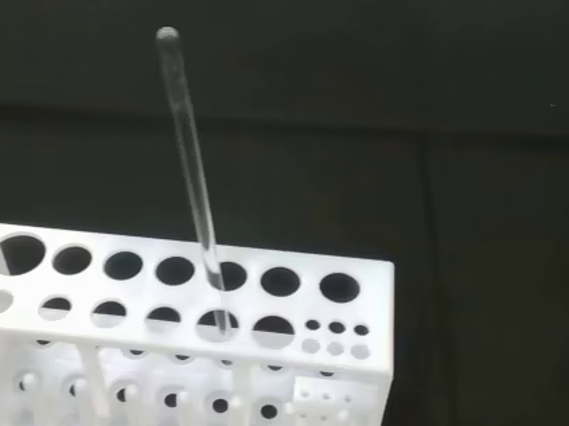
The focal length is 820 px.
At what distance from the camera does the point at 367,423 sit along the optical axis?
44.5 centimetres

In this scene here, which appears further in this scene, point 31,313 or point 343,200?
point 343,200

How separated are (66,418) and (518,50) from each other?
49.5 cm

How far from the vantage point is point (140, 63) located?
699 mm

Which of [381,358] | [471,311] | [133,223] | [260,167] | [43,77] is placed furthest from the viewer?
[43,77]

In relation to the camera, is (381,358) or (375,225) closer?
(381,358)

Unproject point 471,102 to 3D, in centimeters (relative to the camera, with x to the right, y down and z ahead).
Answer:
(15.1, -9.0, 68.2)

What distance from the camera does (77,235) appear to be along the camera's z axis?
452 mm

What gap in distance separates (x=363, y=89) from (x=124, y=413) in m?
0.35

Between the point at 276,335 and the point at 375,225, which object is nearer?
the point at 276,335

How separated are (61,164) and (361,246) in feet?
0.77

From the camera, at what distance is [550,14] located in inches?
30.34

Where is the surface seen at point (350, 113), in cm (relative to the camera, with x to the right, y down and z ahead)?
(5.3, -8.0, 66.7)

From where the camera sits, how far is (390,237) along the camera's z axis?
22.85 inches

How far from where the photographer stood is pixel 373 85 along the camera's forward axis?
0.69 meters

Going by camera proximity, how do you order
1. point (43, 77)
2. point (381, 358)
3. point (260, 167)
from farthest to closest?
1. point (43, 77)
2. point (260, 167)
3. point (381, 358)

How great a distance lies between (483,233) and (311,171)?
0.431 ft

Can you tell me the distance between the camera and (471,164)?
0.63m

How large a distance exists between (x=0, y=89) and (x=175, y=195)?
192mm

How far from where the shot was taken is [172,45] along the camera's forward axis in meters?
0.32

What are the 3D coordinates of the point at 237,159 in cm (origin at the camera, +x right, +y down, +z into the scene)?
(-3.6, -4.1, 62.6)

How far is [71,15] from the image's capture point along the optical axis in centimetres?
74.1

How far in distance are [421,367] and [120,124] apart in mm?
303
